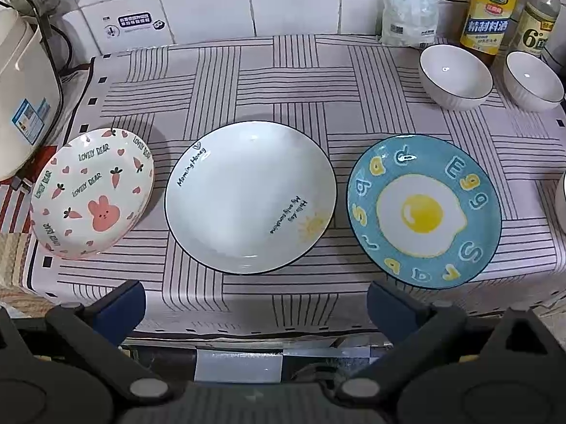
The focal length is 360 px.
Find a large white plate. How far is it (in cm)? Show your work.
Pixel: (252, 194)
Edge pixels: (165, 197), (335, 197)
Size in pixels = 335 − 165 = 170 px
Physical size ≈ 19.6 cm
Distance from the camera = focal length × physical size ÷ size in pixels = 360 × 19.6 ÷ 170 = 41.5 cm
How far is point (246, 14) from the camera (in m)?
0.584
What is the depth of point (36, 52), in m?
0.443
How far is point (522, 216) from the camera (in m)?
0.376
